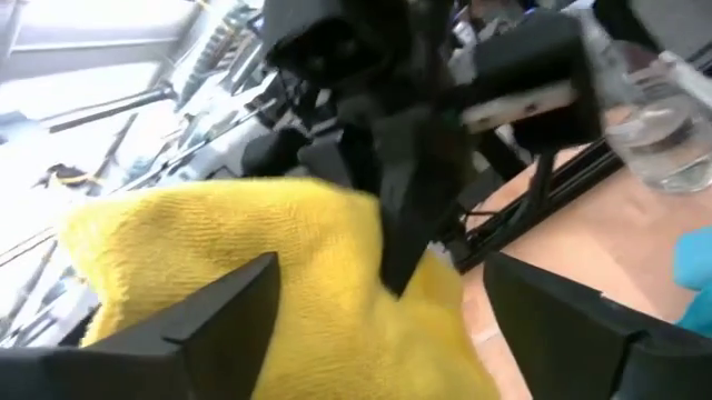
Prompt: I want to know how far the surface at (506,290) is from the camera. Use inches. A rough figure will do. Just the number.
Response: 4

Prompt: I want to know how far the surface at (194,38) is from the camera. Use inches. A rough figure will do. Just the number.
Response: 166

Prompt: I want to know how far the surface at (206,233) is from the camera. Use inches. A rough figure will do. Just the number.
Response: 4

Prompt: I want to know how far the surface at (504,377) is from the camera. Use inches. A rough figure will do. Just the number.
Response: 17

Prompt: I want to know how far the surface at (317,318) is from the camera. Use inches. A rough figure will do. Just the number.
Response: 5

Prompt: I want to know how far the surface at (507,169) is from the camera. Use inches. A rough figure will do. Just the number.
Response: 36

